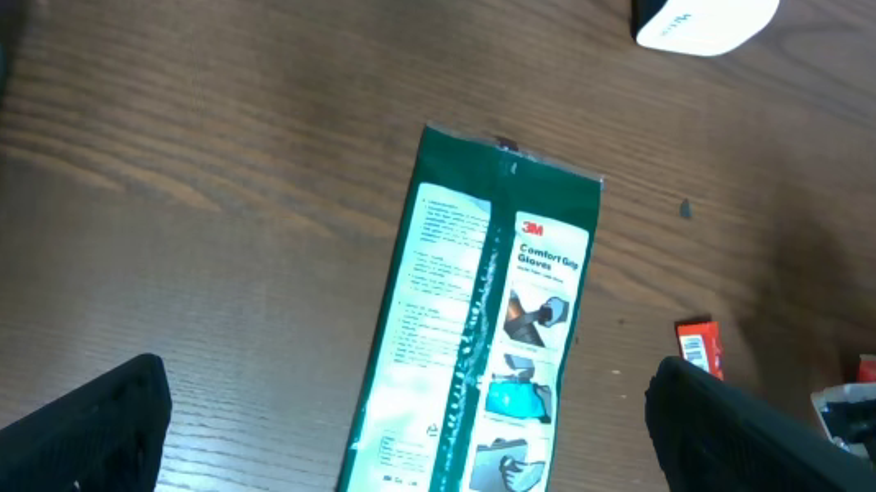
Compute the lateral displacement of the red packet at <698, 335> from the center of the fingertips.
a: left by 0.221 m b: right by 0.221 m
Answer:
b
How far forward of the tool tip is the red packet at <698, 335>, along the tool axis?
a: 0.057 m b: 0.118 m c: 0.028 m d: 0.242 m
Answer:
d
